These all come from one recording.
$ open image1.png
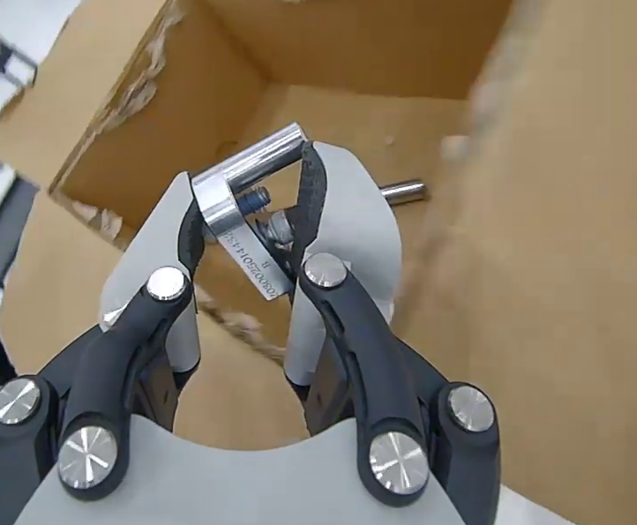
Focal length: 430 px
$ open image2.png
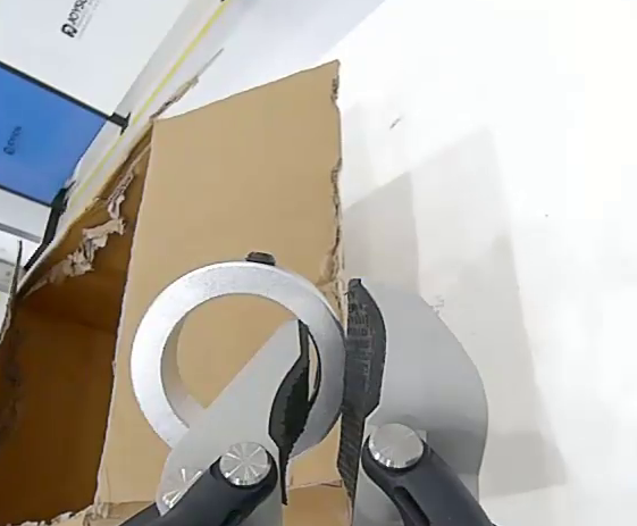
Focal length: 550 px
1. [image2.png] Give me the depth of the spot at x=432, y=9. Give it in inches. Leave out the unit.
17.4
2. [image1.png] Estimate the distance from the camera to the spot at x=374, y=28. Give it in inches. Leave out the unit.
11.3
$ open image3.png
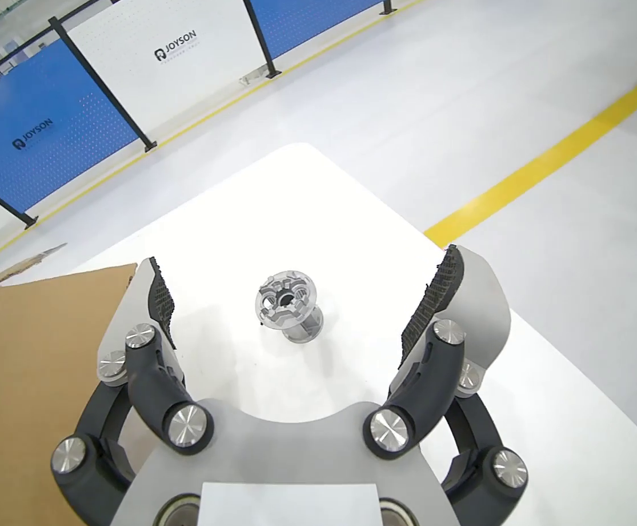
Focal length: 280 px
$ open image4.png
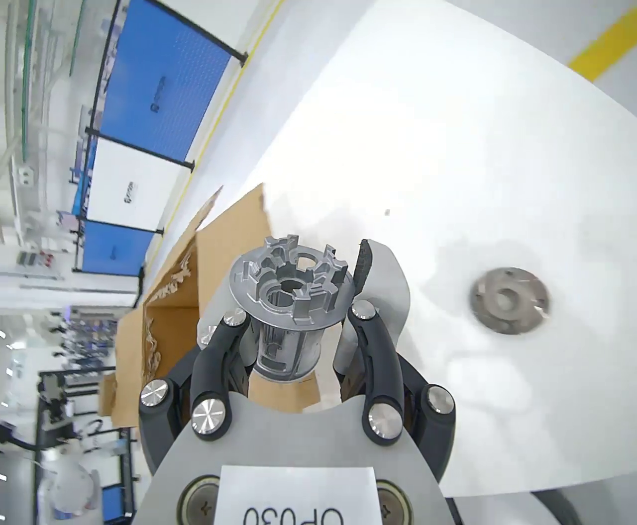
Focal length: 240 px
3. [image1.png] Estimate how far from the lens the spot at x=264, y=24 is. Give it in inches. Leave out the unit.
13.3
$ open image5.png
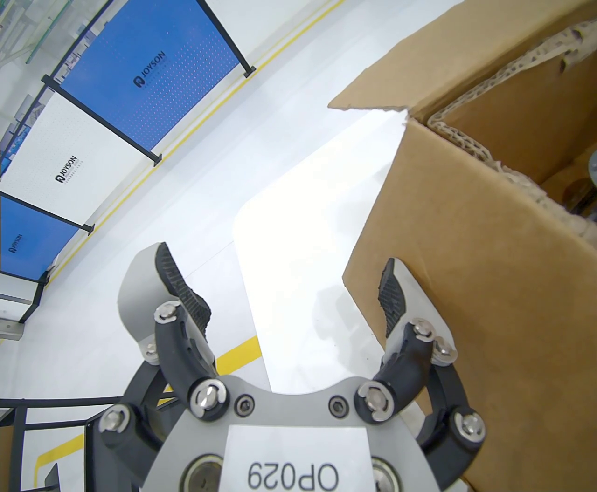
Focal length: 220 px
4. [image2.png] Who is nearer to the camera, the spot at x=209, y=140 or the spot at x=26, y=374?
spot at x=209, y=140
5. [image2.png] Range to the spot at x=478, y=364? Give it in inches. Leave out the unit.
11.6
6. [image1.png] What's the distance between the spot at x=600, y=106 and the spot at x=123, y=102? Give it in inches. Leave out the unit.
13.1
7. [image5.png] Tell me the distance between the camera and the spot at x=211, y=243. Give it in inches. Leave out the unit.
60.6
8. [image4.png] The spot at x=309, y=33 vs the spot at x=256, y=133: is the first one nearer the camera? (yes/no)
yes
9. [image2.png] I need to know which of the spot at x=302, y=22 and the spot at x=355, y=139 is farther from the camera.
spot at x=302, y=22
